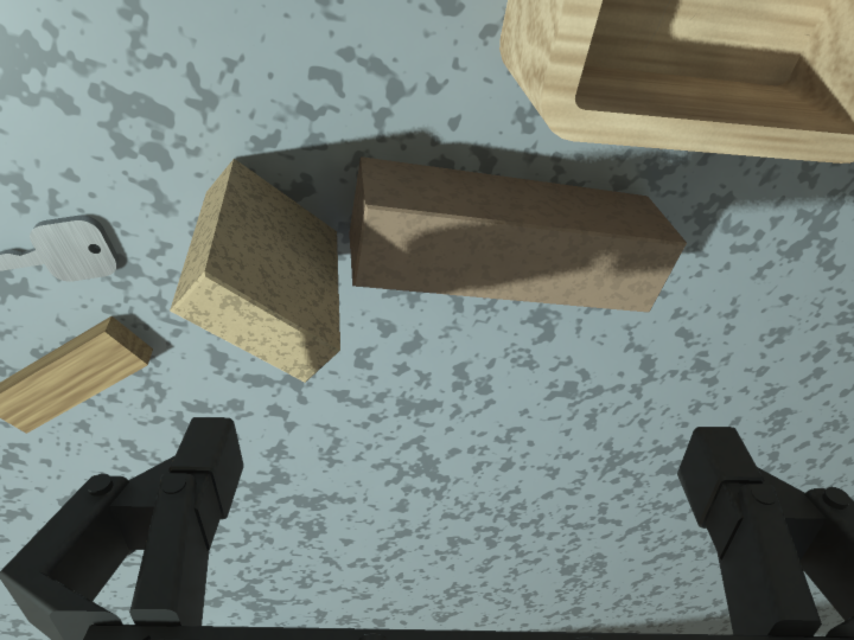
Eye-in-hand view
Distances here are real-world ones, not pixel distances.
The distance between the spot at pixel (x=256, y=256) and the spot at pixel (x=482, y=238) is 67 mm.
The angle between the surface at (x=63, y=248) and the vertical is 90°.
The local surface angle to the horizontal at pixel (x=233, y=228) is 90°.
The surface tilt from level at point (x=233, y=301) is 1°.
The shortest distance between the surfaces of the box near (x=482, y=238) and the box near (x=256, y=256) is 4 mm.
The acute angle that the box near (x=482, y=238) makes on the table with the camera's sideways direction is 12°.
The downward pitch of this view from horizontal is 50°.
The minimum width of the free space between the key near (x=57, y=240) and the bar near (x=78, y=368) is 19 mm.
